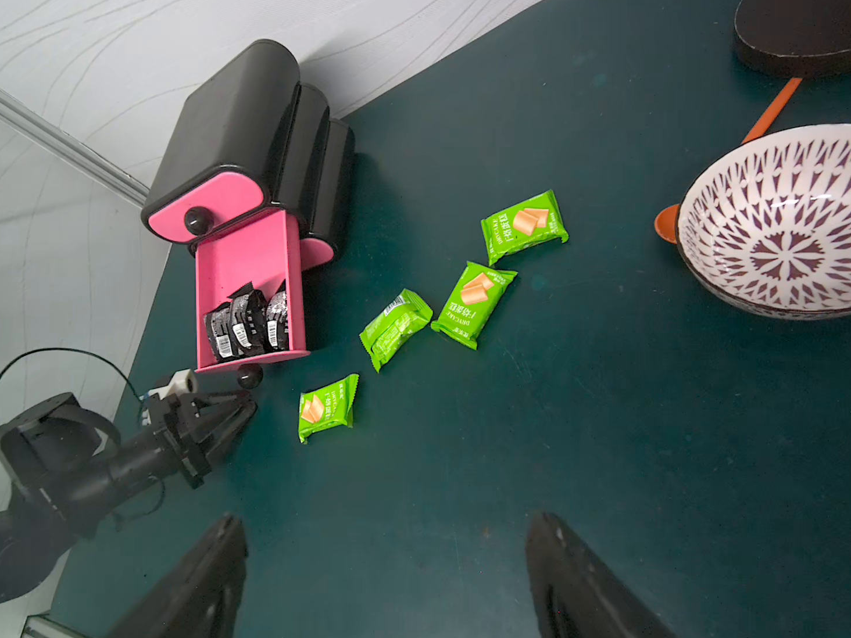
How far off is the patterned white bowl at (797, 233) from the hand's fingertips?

334 millimeters

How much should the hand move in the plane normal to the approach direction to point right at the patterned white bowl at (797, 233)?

right by 273 millimeters / up by 22 millimeters

